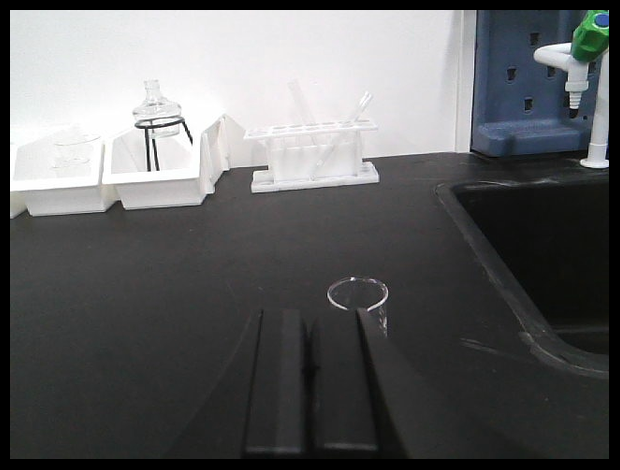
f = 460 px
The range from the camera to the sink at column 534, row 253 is 747 millimetres.
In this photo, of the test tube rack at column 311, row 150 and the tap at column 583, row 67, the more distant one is the test tube rack.
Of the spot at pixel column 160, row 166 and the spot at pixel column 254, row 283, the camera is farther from the spot at pixel column 160, row 166.
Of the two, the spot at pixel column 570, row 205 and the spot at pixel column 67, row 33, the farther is the spot at pixel column 67, row 33.
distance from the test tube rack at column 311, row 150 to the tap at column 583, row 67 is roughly 399 millimetres
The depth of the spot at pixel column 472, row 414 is 303 millimetres.
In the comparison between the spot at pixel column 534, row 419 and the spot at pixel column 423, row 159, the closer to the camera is the spot at pixel column 534, row 419.
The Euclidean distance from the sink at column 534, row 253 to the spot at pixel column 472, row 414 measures 517 millimetres.
